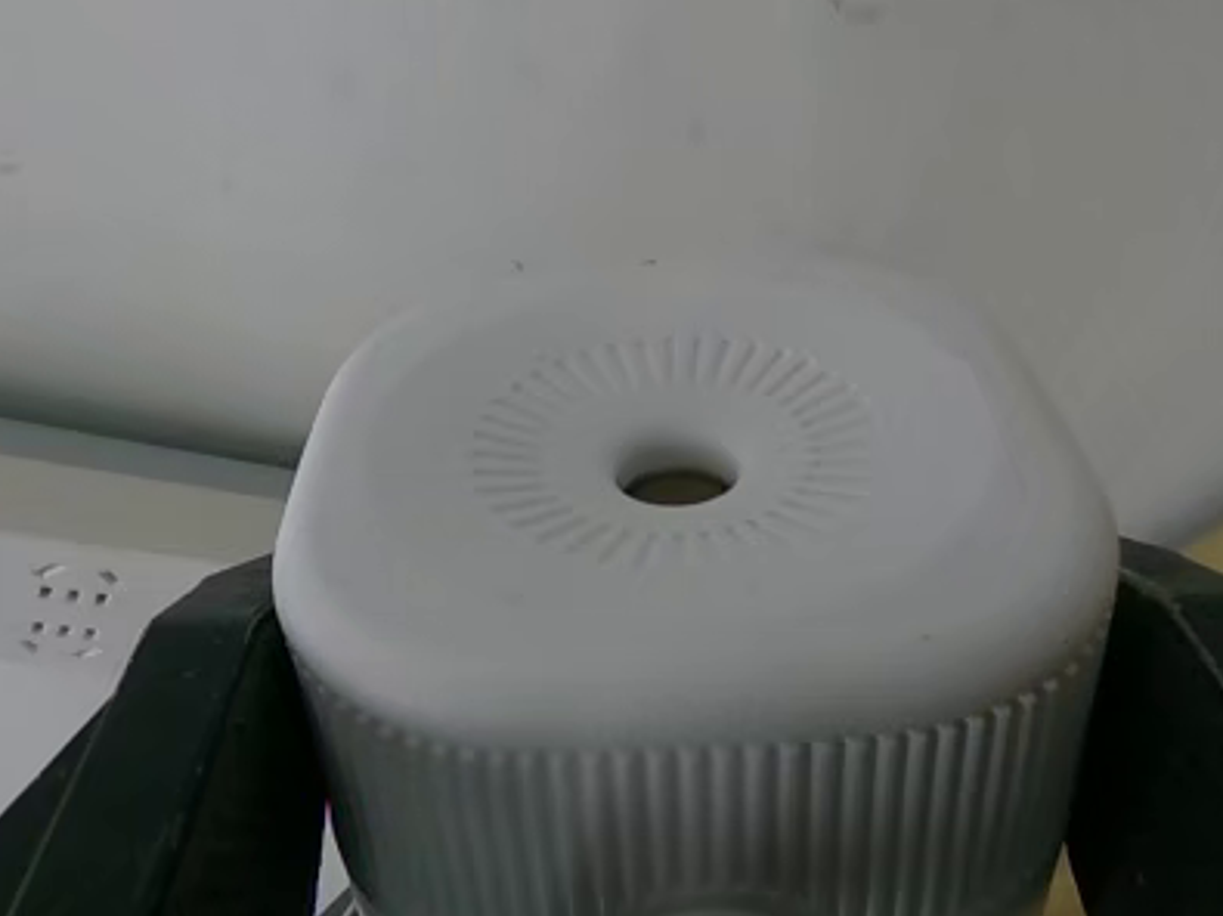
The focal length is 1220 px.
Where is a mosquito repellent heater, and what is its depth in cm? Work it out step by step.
Pixel: (692, 583)
Edge pixels: (306, 691), (1093, 674)
Apparent span = √((1093 - 306)² + (691 - 674)²) = 787 px
Real span ≈ 4.8 cm
Distance = focal length · real span / apparent span = 1220 · 4.8 / 787 = 7.4 cm
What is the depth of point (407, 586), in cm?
7.4
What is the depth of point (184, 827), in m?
0.063
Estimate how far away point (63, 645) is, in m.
0.320
